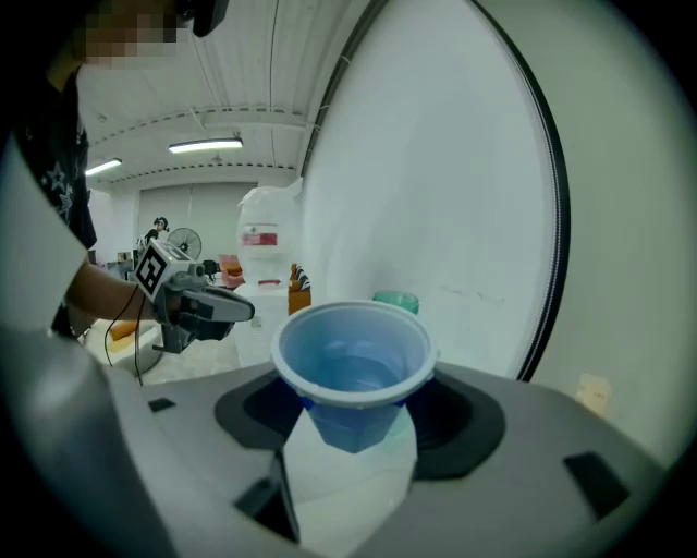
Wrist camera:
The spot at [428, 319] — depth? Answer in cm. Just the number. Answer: 31.0
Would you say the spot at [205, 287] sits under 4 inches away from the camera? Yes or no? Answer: no
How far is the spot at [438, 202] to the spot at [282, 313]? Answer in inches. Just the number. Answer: 30.3
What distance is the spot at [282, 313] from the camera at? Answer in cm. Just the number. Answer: 75.9
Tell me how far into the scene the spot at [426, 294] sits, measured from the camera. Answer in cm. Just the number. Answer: 31.7
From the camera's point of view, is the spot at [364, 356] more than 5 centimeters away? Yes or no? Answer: yes
